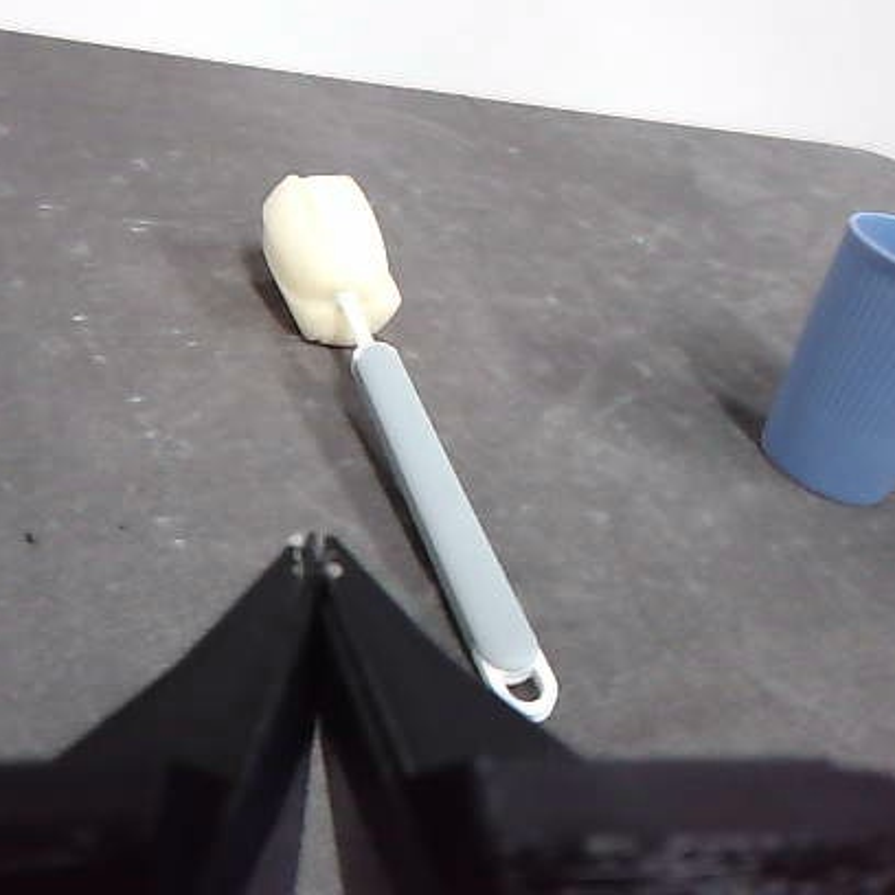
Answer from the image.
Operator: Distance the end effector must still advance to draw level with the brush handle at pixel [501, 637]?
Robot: 13.5 centimeters.
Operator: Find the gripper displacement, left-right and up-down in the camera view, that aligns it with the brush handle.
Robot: 5.6 centimeters right, 10.7 centimeters down.
